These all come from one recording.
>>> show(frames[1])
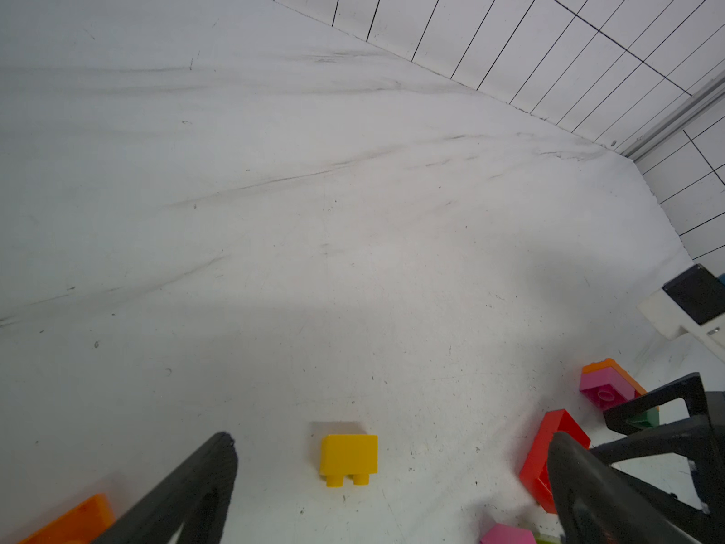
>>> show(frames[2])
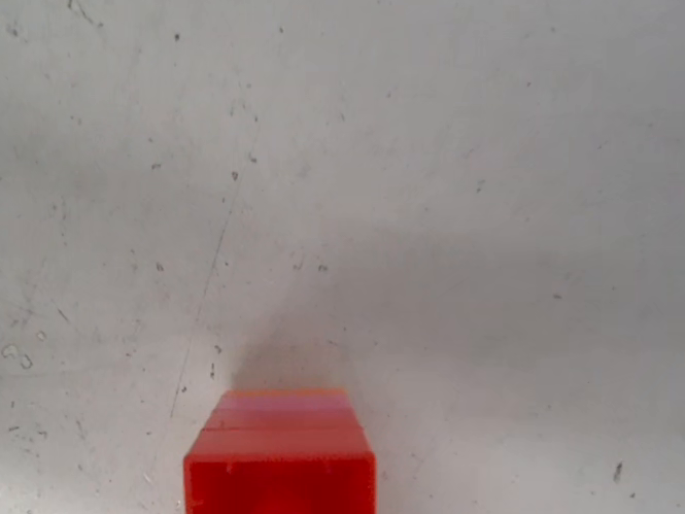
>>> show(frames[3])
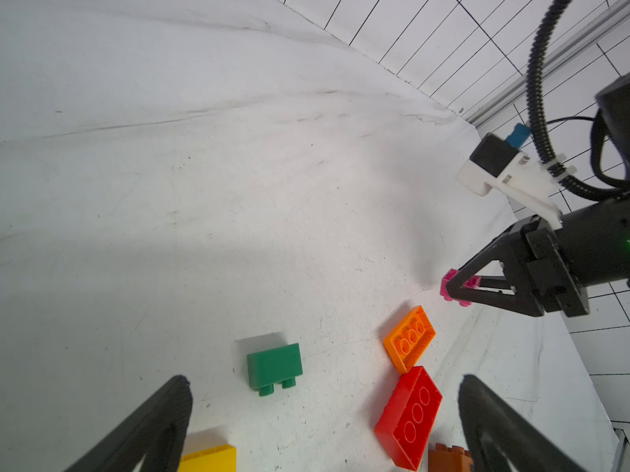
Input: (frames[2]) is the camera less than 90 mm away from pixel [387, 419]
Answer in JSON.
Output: {"result": false}
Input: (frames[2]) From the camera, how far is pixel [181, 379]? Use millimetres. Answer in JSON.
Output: {"result_mm": 179}
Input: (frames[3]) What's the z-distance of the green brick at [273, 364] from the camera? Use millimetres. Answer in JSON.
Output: {"result_mm": 168}
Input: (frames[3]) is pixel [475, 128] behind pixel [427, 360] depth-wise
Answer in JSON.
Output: {"result": true}
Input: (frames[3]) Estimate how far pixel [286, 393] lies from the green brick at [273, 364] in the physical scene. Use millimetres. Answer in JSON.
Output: {"result_mm": 27}
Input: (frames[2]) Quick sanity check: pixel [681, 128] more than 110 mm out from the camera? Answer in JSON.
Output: {"result": true}
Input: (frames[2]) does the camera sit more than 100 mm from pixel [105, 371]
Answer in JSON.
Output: {"result": true}
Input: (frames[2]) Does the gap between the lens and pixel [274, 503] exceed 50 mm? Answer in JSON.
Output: {"result": true}
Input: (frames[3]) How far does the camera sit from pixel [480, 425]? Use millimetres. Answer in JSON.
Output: {"result_mm": 78}
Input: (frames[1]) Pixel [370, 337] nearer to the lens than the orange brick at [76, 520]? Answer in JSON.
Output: {"result": false}
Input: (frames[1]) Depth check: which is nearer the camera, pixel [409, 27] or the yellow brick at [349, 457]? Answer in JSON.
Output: {"result": "yellow brick at [349, 457]"}
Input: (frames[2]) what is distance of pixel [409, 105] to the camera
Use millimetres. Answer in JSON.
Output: {"result_mm": 186}
